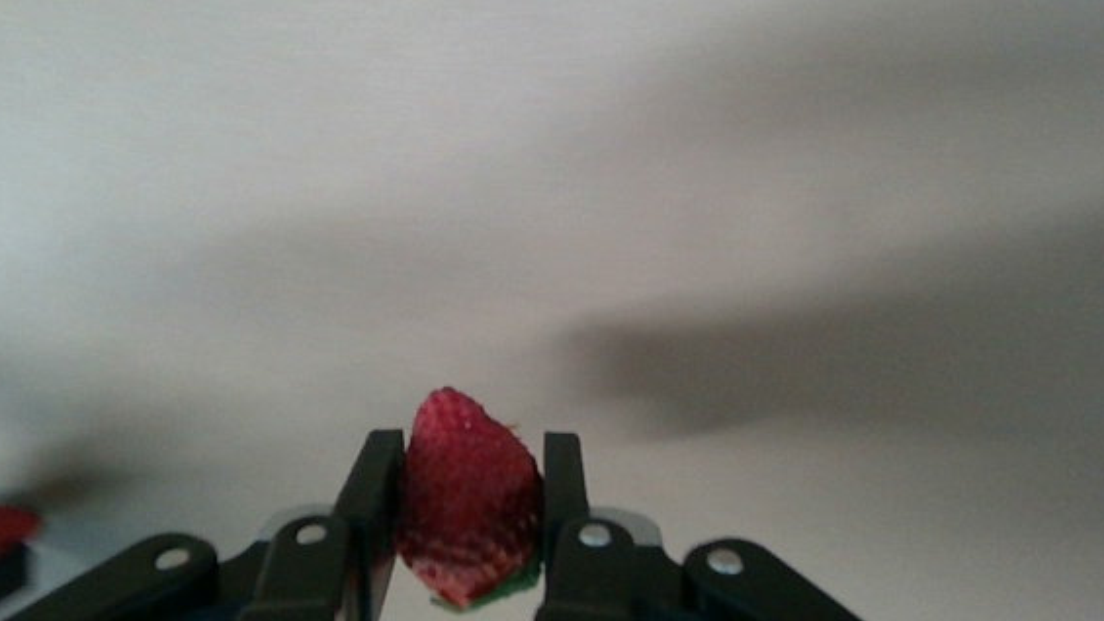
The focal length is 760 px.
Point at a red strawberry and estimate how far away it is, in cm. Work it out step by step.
Location: (471, 487)
Endpoints: (462, 606), (478, 404)
Apparent size = √((478 − 462)² + (606 − 404)²) = 203 px
Physical size ≈ 3.6 cm
Distance = focal length × physical size ÷ apparent size = 760 × 3.6 ÷ 203 = 13.5 cm
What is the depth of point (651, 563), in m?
0.116
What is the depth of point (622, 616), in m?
0.093
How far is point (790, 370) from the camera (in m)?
0.192
